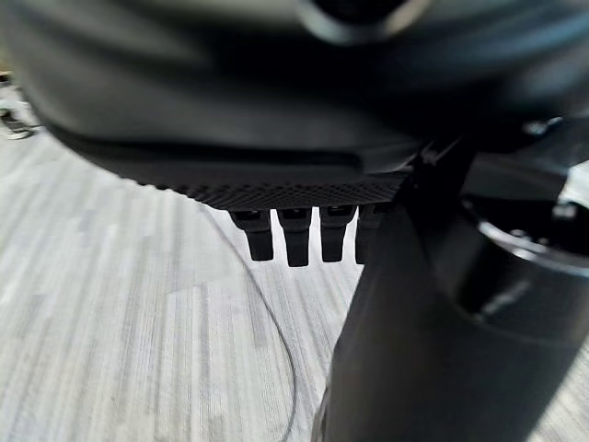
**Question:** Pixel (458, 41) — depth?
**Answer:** about 4.3 centimeters

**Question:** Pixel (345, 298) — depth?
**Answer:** about 67.6 centimeters

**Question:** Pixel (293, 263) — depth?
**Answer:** about 17.0 centimeters

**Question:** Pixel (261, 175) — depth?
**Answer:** about 6.5 centimeters

